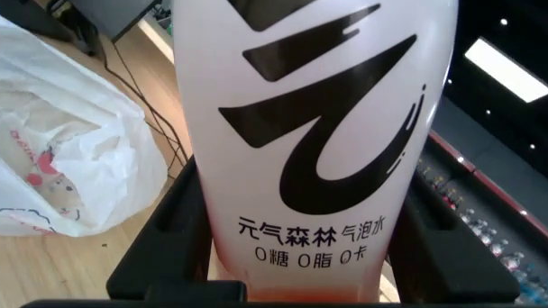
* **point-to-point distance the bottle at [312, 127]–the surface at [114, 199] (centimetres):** 27
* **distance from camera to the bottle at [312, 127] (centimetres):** 6
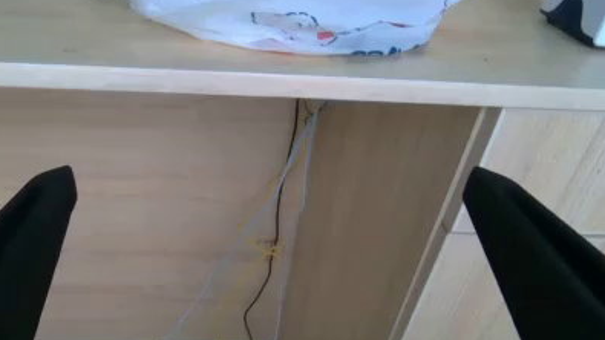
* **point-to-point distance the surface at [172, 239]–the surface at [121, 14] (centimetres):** 69
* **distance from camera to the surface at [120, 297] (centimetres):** 113
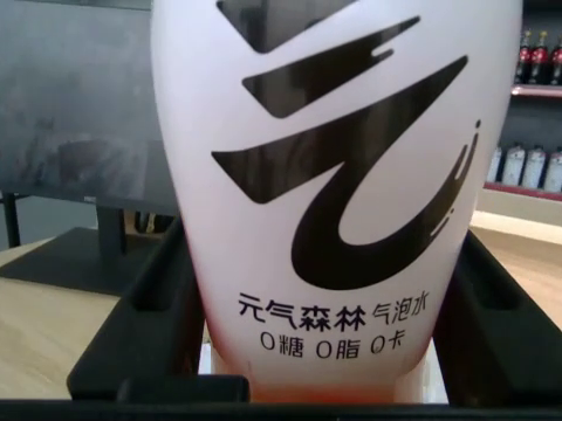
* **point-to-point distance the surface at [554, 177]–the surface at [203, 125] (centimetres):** 189
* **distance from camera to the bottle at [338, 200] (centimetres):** 6
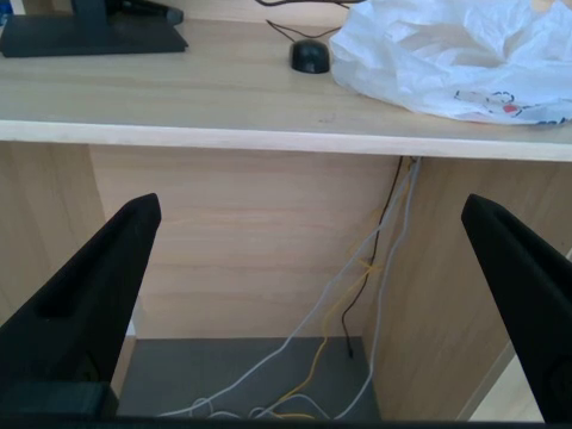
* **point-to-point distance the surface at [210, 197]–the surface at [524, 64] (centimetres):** 71
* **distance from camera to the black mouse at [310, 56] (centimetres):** 52
